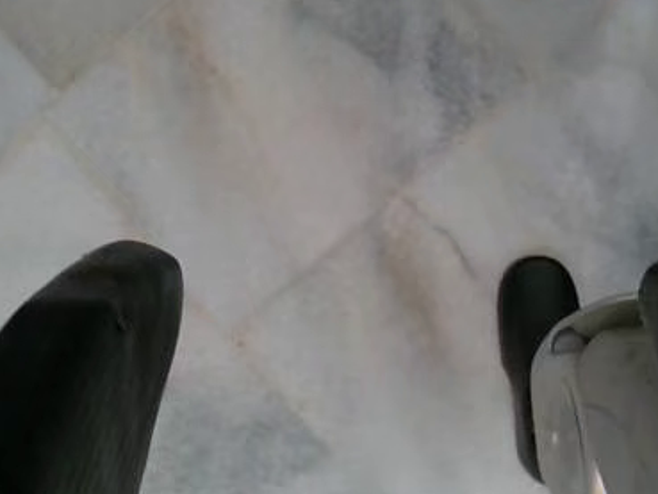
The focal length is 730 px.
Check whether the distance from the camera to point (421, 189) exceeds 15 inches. Yes.
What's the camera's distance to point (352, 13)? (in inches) Point (352, 13) sits about 24.7 inches away.
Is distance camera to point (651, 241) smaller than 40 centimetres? No.
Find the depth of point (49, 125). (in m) 0.663 metres from the camera.
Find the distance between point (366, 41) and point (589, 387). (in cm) Close to 43.6 centimetres.
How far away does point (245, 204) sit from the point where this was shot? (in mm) About 647 millimetres from the camera.
